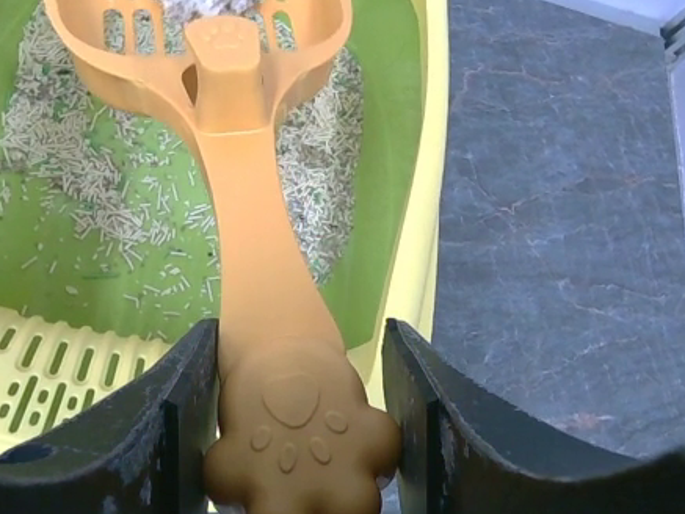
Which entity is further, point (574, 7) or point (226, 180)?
point (574, 7)

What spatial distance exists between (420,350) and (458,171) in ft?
1.213

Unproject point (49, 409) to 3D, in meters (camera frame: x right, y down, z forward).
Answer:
(-0.128, 0.067, 0.260)

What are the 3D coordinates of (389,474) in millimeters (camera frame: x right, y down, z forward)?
(9, 42, 120)

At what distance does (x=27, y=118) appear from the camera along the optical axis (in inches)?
14.87

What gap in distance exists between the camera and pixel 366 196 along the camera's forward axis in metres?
0.428

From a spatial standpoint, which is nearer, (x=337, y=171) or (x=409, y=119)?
(x=409, y=119)

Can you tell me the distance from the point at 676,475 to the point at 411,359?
79mm

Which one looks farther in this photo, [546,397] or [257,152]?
[546,397]

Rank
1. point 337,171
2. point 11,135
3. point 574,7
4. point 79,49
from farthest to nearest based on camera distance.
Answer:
point 574,7, point 337,171, point 11,135, point 79,49

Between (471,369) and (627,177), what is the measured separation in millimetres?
233

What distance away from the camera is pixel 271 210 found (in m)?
0.152

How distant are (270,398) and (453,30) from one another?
1.543ft

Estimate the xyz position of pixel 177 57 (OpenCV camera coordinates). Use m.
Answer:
(-0.048, -0.058, 0.175)

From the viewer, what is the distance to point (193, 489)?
0.111 metres

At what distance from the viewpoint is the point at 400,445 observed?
12.2cm

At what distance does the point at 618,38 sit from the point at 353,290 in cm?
37.6

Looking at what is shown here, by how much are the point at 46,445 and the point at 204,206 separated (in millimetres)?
331

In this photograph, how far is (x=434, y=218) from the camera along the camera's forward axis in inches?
12.27

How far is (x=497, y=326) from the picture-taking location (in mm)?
446

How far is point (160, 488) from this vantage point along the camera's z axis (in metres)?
0.086

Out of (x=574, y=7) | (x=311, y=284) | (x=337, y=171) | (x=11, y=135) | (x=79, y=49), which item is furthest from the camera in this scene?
(x=574, y=7)

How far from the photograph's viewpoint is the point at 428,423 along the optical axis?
0.326ft
